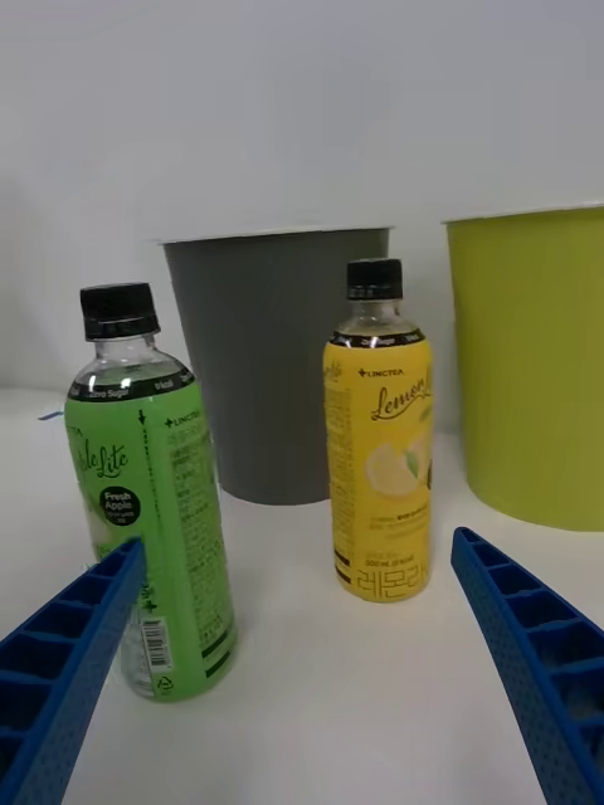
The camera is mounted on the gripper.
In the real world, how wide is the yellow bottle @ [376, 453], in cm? 6.1 cm.
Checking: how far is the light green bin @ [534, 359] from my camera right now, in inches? 13.2 in.
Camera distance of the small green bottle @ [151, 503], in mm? 213 mm.
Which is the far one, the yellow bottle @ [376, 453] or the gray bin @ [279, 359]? The gray bin.
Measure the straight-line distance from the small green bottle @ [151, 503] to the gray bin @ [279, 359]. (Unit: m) 0.191 m.
